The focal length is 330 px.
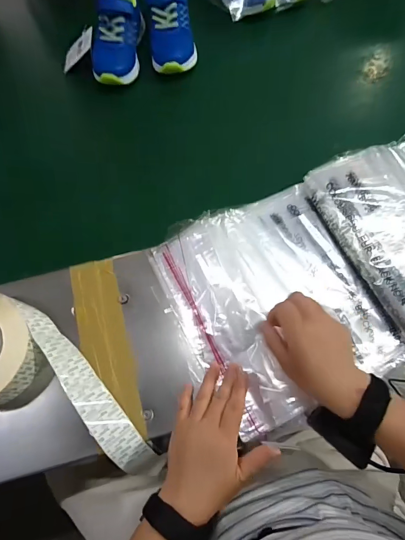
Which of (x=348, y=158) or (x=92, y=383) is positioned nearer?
(x=92, y=383)

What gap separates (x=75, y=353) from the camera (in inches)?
16.18

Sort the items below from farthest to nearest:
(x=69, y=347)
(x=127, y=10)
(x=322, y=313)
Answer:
(x=127, y=10) → (x=69, y=347) → (x=322, y=313)

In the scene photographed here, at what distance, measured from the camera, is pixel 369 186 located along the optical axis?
0.43m

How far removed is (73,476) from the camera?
1.657 feet

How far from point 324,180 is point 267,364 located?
0.840 feet

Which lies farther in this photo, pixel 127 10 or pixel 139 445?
pixel 127 10

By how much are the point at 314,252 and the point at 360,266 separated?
0.199 feet

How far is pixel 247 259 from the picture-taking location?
444 millimetres

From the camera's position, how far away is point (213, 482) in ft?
1.00

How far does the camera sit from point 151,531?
29.2cm

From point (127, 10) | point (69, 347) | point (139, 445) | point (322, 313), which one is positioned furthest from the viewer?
point (127, 10)

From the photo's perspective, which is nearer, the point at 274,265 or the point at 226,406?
the point at 226,406

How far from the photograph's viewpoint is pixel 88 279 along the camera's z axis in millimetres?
458

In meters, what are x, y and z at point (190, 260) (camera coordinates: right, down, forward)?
(-0.013, -0.008, 0.439)

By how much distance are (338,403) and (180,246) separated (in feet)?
0.89

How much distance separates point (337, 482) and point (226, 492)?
0.16 m

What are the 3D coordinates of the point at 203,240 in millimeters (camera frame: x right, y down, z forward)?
(4, -34, 441)

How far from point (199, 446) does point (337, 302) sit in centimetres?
23.9

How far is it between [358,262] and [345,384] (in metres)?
0.18

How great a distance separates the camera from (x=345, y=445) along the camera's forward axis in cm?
31.4

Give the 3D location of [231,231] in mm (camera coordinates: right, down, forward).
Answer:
(42, -49, 458)

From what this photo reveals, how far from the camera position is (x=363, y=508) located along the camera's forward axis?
339 millimetres
